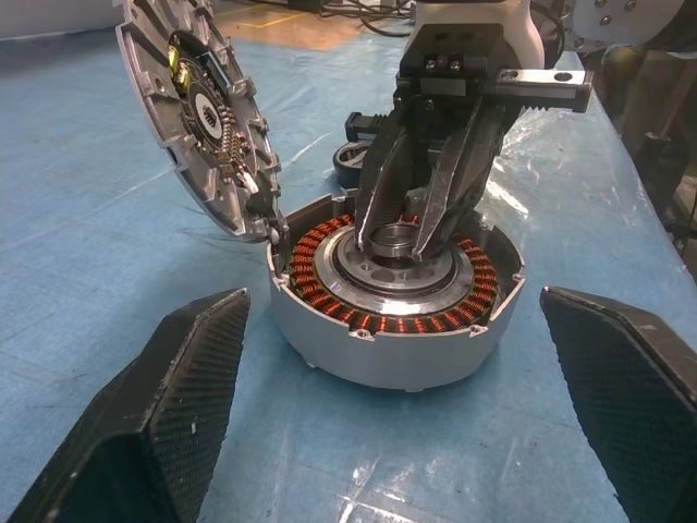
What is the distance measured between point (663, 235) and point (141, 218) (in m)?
0.296

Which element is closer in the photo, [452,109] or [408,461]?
[408,461]

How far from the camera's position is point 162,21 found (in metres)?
0.122

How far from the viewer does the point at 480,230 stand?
0.557 ft

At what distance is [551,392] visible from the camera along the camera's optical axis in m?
0.153

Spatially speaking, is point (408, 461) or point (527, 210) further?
point (527, 210)

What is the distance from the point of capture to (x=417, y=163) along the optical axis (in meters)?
0.188

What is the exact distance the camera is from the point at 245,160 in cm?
16.1

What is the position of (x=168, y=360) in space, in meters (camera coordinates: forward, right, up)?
(0.068, -0.029, -0.015)

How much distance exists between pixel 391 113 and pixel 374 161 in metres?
0.031

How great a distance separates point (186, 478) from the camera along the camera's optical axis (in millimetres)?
68

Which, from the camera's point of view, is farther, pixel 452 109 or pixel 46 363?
pixel 452 109

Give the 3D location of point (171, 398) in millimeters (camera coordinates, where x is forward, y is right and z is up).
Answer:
(64, -27, -20)

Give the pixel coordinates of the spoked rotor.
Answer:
(355, 163)

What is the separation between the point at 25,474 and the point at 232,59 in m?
0.156

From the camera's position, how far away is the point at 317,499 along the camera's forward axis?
12.0 centimetres

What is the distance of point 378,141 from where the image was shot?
0.591 feet

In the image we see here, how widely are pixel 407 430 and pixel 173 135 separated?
111 mm
